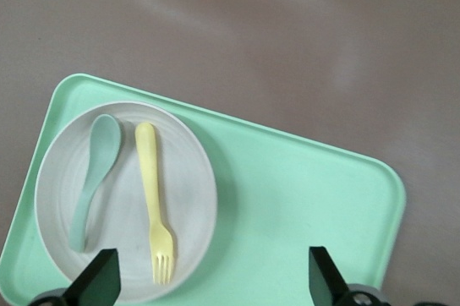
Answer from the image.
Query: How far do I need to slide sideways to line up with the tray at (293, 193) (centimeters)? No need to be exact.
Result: right 7 cm
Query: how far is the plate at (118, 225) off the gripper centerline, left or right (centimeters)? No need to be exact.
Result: left 11 cm
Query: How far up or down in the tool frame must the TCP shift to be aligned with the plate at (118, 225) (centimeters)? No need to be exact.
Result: down 5 cm
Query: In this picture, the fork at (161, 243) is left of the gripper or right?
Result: left
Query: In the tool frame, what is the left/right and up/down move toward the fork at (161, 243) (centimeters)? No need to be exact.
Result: left 6 cm, down 6 cm
